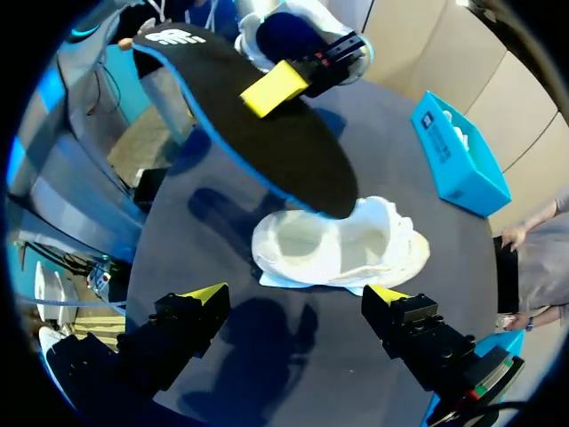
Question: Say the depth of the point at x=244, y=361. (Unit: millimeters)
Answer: The depth is 208 mm.

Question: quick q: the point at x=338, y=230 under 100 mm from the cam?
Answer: No.

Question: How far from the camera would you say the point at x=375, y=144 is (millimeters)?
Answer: The camera is 423 mm from the point at x=375, y=144.

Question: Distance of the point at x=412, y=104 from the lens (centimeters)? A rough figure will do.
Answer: The point at x=412, y=104 sits about 61 cm away.

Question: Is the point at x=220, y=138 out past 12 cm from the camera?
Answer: No.

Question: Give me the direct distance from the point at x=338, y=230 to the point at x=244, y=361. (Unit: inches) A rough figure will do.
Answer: Roughly 9 in.

